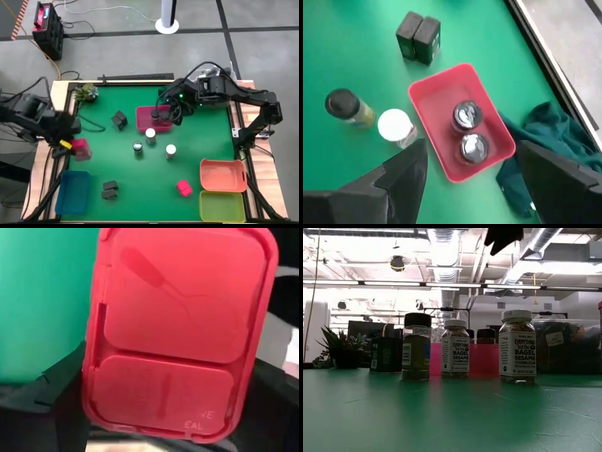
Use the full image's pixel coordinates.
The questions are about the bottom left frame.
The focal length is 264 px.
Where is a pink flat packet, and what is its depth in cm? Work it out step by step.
Location: (179, 318)
Edges: (90, 311), (259, 335)
Apparent size = √((259 - 90)² + (335 - 311)²) = 171 px
Actual size ≈ 4.8 cm
Depth = focal length · actual size / apparent size = 264 · 4.8 / 171 = 7.4 cm
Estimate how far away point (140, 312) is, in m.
0.072
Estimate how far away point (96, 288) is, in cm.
7.3
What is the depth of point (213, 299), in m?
0.070
